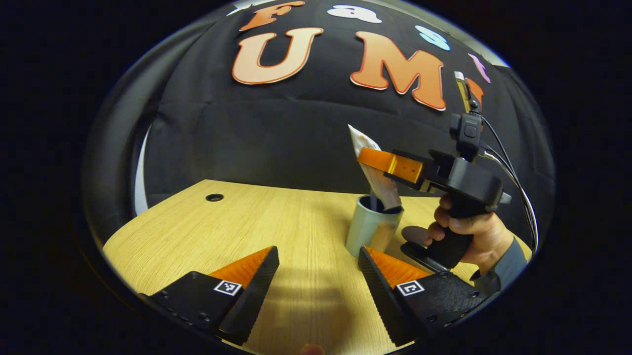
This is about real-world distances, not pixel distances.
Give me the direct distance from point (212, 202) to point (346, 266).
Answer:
Roughly 388 millimetres in a straight line.
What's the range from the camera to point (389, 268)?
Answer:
I'd estimate 92 millimetres.
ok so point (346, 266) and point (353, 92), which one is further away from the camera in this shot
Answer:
Point (353, 92) is the more distant one.
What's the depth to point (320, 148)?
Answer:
Estimated at 475 millimetres.
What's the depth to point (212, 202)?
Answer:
The depth is 376 millimetres.
